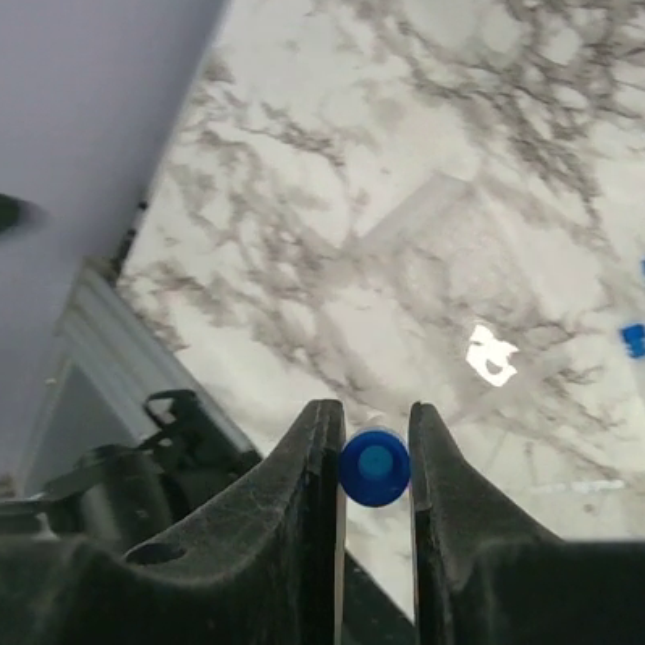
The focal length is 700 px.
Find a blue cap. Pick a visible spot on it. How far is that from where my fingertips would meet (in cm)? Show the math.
Where the fingertips would meet: at (378, 417), depth ~ 14.9 cm
Blue cap: at (372, 461), depth ~ 12.0 cm
Ahead = object depth - fingertip depth = 12.0 - 14.9 = -2.9 cm
Right of the fingertips ~ 0.0 cm
Down from the fingertips ~ 0.4 cm
Total distance = sqrt(ahead**2 + right**2 + down**2) = sqrt((-2.9)**2 + 0.0**2 + 0.4**2) = 2.9 cm
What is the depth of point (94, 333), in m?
0.679
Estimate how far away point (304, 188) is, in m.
0.522
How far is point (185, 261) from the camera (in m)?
0.601
